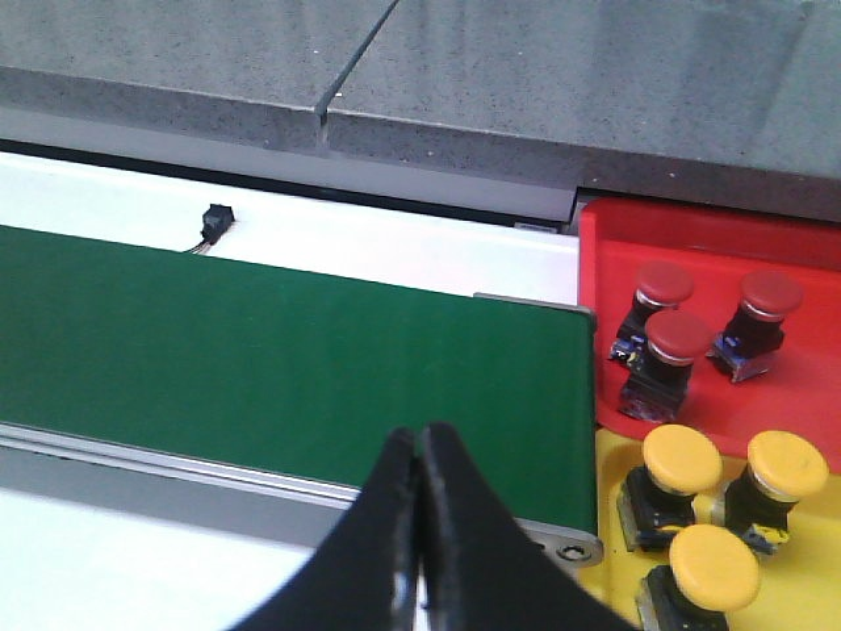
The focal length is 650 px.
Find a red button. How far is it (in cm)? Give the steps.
Location: (664, 283)
Edges: (637, 282), (691, 282)
Span in pixels = 691 - 637 = 54 px
Physical span ≈ 3.4 cm
Distance = focal length * physical span / span in pixels = 650 * 3.4 / 54 = 40.9 cm
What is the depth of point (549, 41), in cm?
66.7
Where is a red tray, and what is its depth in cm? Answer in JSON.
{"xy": [719, 246], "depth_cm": 55.9}
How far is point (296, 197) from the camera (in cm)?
61.5
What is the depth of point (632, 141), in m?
0.520
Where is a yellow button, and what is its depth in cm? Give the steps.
Location: (714, 565)
Edges: (672, 568), (758, 568)
Span in pixels = 758 - 672 = 86 px
Physical span ≈ 3.7 cm
Distance = focal length * physical span / span in pixels = 650 * 3.7 / 86 = 28.0 cm
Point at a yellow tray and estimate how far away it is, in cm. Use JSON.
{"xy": [798, 597], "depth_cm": 35.0}
